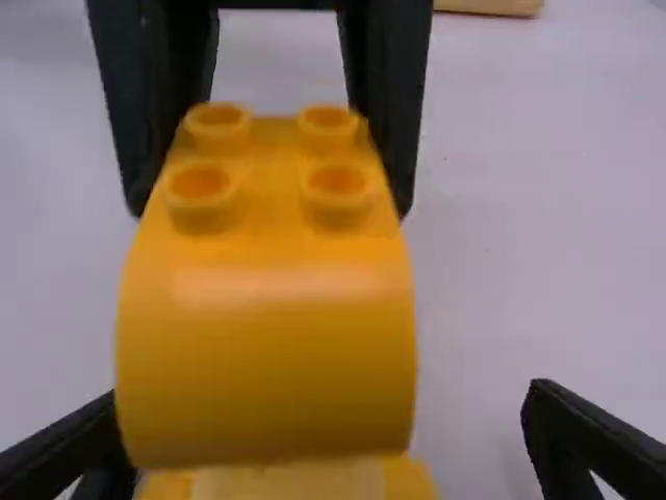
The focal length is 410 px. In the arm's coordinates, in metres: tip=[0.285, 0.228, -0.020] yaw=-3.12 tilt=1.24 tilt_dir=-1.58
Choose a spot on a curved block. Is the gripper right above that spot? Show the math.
Curved block: pixel (264, 354)
Going straight down, the gripper lands at: (337, 404)
Error right in the picture ≈ -0.011 m
Error up in the picture ≈ -0.020 m, after correcting for the viewing angle (in raw pixels, the point is above the landing spot)
Picture right, in the arm's axes = (cos(yaw), sin(yaw)) = (cos(-3.12), sin(-3.12)) = (-1.000, -0.022)
Picture up, in the arm's axes = (-sin(yaw), cos(yaw)) = (0.022, -1.000)
Move = error right × picture right + error up × picture up = -0.011 × (-1.000, -0.022) + (-0.020) × (0.022, -1.000) = (0.011, 0.020) m
Goal = tip + move = (0.285, 0.228) + (0.011, 0.020) = (0.296, 0.248) m
Distance to move = √(0.011² + 0.020²) = 0.023 m
Lined up (within 0.02 m)? 0.023 ≥ 0.02, so no
